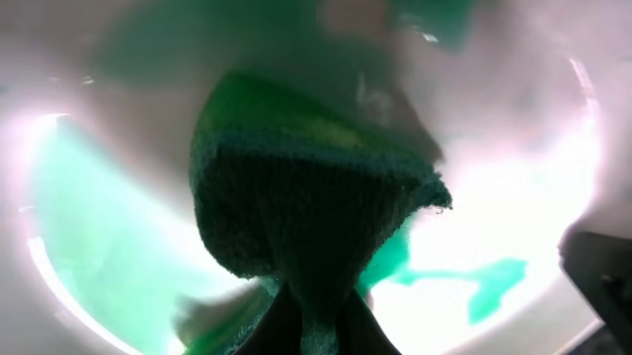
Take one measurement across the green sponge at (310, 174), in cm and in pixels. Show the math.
Physical size ≈ 5.6 cm
Edges: (233, 272), (354, 119)
Size in the image = √((354 - 233)² + (272 - 119)²) = 195 px
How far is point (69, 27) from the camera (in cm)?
6.3
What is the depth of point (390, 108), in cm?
8.1
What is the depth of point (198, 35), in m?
0.07
